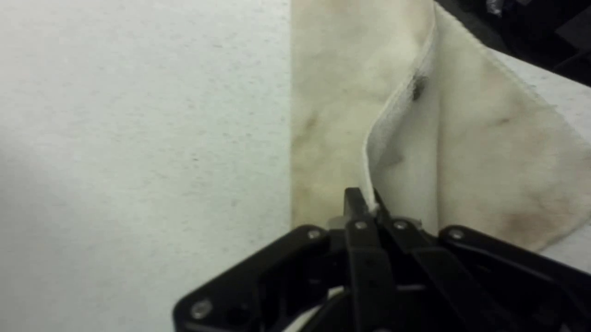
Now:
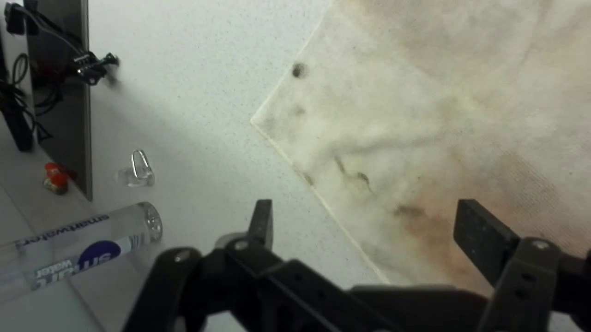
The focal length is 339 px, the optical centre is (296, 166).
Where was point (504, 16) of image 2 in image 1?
[325, 63]
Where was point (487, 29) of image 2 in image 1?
[311, 72]
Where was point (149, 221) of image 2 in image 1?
out of view
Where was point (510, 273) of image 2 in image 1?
on the gripper
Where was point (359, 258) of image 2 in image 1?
hidden
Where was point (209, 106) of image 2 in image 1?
[18, 112]
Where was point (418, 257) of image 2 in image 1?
hidden
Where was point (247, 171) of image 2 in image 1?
[60, 196]
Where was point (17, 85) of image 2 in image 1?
out of view
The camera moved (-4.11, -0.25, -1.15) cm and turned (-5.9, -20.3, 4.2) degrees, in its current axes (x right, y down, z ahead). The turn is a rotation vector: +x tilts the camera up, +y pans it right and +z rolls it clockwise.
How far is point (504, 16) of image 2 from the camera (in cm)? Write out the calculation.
Same point in image 1: (325, 63)
Lens distortion: small
Without the rotation = (325, 63) rotated by (5.9, 20.3, -4.2) degrees = (449, 4)
Shift in x = 449 - 504 = -55 px
Pixels from centre = 449 - 296 = 153 px
Depth = (focal length * move right - pixels from centre * move ahead) / shift = (339 * (-4.11) - 153 * (-1.15)) / (-55) = (-1393.29 - (-175.95)) / (-55) = -1217.34 / (-55) = 22.1 cm
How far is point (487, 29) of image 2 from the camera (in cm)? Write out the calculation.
Same point in image 1: (311, 72)
Lens distortion: small
Without the rotation = (311, 72) rotated by (5.9, 20.3, -4.2) degrees = (432, 18)
Shift in x = 432 - 487 = -55 px
Pixels from centre = 432 - 296 = 136 px
Depth = (focal length * move right - pixels from centre * move ahead) / shift = (339 * (-4.11) - 136 * (-1.15)) / (-55) = (-1393.29 - (-156.4)) / (-55) = -1236.89 / (-55) = 22.5 cm
